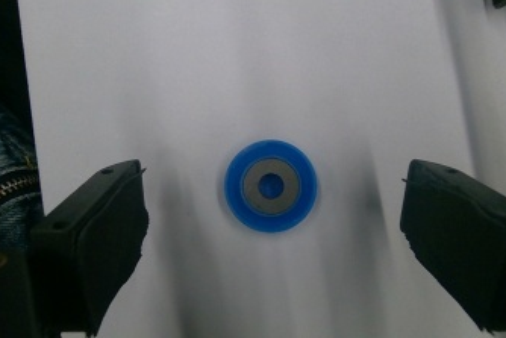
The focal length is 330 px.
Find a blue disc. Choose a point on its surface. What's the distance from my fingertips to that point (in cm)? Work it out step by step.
Where the fingertips would meet: at (269, 175), depth ≈ 11.2 cm
Blue disc: at (271, 181), depth ≈ 10.5 cm
Forward = object depth - fingertip depth = 10.5 - 11.2 = -0.7 cm
Right of the fingertips ≈ 0.0 cm
Down from the fingertips ≈ 0.1 cm
Total distance = √(forward² + right² + down²) = √((-0.7)² + 0.0² + 0.1²) = 0.7 cm
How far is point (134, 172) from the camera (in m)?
0.08
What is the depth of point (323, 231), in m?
0.11
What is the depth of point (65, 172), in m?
0.11
